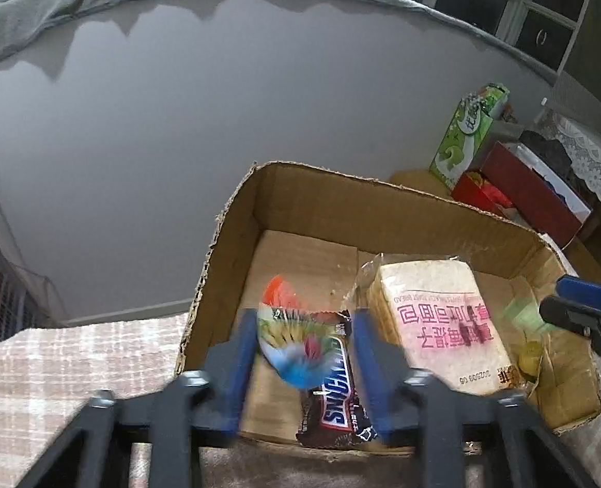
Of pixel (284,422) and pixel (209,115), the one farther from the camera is pixel (209,115).
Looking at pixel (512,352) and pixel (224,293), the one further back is pixel (512,352).
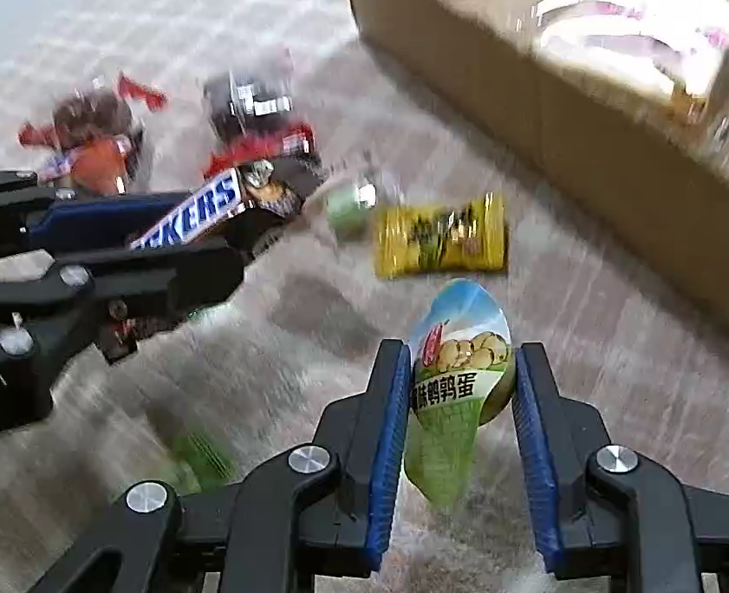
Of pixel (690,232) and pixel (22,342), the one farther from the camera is pixel (690,232).
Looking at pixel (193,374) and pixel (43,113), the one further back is pixel (43,113).
